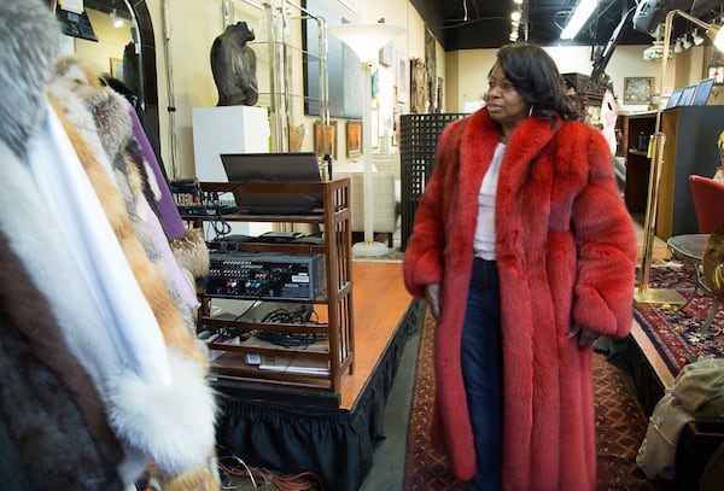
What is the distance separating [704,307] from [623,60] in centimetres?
1276

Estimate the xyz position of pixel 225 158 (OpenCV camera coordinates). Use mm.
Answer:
(-487, -309, 2029)

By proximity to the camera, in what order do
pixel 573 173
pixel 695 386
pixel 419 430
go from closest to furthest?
pixel 573 173, pixel 695 386, pixel 419 430

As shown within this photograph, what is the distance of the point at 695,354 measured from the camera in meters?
2.77

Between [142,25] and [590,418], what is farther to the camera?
[142,25]

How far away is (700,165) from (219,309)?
181 inches

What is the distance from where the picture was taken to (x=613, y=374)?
9.70 feet

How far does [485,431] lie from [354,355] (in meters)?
0.76

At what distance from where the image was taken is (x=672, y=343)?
9.58 feet

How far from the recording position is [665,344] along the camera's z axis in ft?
9.51

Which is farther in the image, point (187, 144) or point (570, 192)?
point (187, 144)

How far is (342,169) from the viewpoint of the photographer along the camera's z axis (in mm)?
6109

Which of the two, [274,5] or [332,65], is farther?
[332,65]

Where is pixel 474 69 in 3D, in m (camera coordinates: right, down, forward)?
(3.02, -4.72, 15.27)

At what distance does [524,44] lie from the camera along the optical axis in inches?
60.2

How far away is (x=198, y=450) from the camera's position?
83cm

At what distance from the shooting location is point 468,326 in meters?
1.63

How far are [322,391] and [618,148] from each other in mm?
9010

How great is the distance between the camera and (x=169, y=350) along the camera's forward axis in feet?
2.98

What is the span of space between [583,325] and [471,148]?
55cm

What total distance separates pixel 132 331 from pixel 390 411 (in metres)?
2.01

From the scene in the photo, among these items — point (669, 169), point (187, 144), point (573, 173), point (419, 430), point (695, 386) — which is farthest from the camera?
point (669, 169)

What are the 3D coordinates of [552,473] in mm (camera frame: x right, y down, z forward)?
(528, 634, 1585)
